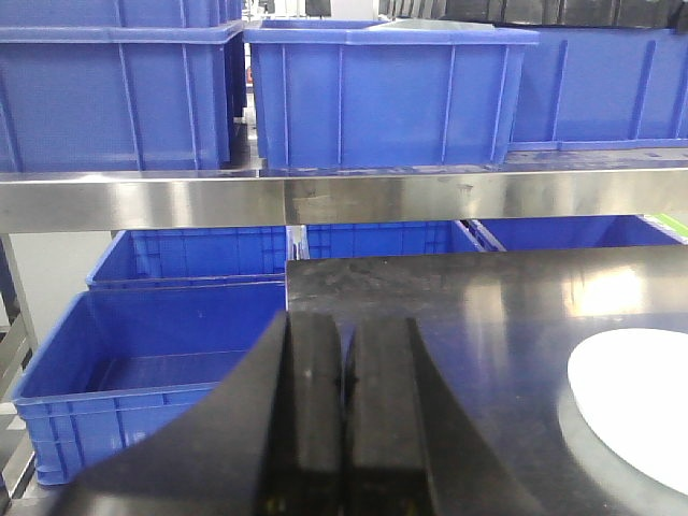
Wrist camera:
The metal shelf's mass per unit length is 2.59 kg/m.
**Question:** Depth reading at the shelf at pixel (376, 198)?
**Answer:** About 626 millimetres

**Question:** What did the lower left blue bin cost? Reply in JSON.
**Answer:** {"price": null, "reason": "cannot tell from the photo"}

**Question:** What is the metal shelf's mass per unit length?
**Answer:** 2.59 kg/m

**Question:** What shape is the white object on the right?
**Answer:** It has a round shape.

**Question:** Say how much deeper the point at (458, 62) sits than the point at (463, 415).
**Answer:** About 564 millimetres

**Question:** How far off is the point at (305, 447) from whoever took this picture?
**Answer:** About 79 millimetres

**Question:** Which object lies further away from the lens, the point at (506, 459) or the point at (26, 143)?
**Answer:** The point at (26, 143)

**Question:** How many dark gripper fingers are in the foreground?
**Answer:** There are two dark gripper fingers.

